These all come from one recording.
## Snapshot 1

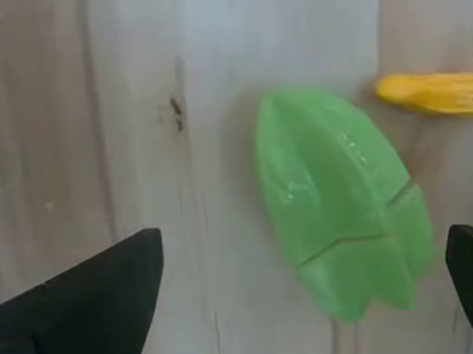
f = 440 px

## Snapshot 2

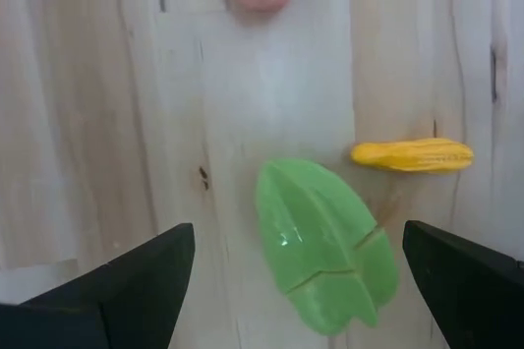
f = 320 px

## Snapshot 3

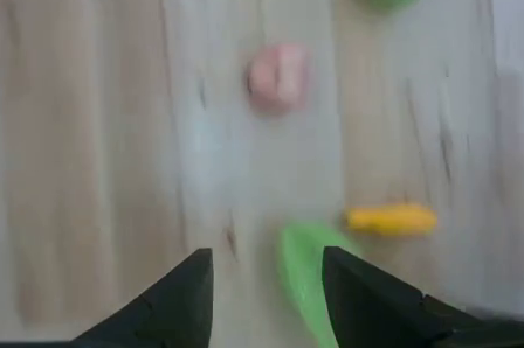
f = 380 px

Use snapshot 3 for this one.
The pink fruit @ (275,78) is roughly 32 millimetres across.
